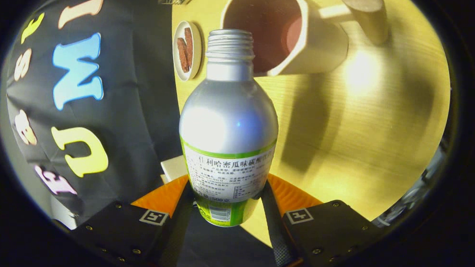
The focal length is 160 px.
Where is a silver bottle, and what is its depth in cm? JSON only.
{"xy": [228, 127], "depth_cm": 7.6}
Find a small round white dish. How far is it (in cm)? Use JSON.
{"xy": [187, 50], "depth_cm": 41.9}
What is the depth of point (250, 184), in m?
0.094
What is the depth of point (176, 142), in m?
0.763
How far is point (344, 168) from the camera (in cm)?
17.0
